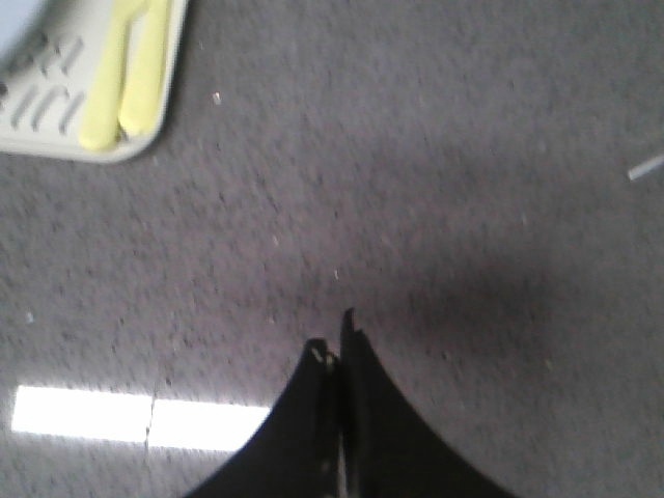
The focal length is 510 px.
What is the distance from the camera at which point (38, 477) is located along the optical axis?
0.930 ft

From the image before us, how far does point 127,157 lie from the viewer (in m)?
0.31

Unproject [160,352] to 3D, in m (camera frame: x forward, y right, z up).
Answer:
(0.296, -0.097, -0.066)

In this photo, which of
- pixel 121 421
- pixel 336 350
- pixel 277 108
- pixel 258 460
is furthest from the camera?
pixel 277 108

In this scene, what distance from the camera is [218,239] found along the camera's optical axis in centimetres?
30.8

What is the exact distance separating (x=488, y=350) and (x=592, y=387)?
2.54 inches

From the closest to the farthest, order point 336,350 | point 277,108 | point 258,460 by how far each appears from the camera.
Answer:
point 258,460
point 336,350
point 277,108

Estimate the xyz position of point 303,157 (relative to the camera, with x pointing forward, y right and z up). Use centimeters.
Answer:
(31.9, -1.6, 5.0)

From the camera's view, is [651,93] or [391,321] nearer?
[391,321]

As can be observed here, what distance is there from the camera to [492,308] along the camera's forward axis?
30.9cm

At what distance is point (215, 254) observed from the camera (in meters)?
0.31

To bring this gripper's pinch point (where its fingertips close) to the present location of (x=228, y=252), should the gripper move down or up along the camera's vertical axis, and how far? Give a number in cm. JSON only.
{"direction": "up", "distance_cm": 2.3}

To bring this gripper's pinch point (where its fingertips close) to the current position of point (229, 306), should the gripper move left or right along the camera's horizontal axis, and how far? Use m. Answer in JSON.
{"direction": "left", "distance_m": 0.061}

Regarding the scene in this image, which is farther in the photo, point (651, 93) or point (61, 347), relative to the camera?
point (651, 93)

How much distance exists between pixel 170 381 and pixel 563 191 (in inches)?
10.39

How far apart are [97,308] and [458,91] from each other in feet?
0.85

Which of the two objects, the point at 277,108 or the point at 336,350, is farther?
the point at 277,108

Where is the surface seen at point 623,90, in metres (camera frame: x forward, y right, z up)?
(0.335, 0.191, 0.095)

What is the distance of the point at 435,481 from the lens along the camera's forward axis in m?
0.06

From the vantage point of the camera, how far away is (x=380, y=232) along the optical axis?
0.31 meters

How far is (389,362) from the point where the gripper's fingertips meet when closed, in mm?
192

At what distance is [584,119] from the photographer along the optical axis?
33.1cm

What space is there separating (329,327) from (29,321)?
0.17 m

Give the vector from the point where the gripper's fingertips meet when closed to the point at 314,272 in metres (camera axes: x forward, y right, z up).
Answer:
(0.191, -0.011, 0.011)

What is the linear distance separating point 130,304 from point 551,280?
25.2cm

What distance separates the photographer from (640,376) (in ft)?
1.00

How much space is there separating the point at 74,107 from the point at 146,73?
0.05 metres
